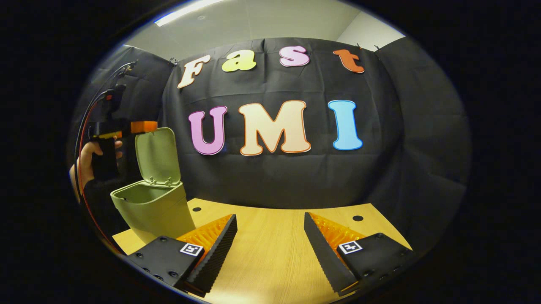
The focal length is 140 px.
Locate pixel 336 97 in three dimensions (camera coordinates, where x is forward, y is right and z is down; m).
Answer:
(0.596, 0.363, -0.411)

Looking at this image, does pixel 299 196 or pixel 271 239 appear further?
pixel 299 196

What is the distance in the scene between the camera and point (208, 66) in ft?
2.265

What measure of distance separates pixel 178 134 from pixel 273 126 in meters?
0.659

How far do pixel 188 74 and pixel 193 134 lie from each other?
58.5cm

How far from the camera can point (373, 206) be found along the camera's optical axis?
630mm

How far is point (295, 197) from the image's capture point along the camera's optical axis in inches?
27.99

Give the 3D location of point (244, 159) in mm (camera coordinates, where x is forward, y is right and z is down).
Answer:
(731, -128, -34)

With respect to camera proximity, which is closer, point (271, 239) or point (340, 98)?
point (271, 239)

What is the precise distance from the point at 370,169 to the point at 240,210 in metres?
0.755

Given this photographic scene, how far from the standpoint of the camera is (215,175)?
2.554 feet

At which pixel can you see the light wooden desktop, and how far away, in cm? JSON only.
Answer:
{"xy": [274, 249], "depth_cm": 39.5}

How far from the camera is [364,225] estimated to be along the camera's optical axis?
0.449 metres

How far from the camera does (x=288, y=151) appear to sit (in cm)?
68.0

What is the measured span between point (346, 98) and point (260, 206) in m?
0.838

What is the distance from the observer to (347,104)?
588 millimetres

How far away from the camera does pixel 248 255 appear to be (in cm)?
36.4

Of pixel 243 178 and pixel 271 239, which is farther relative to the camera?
pixel 243 178
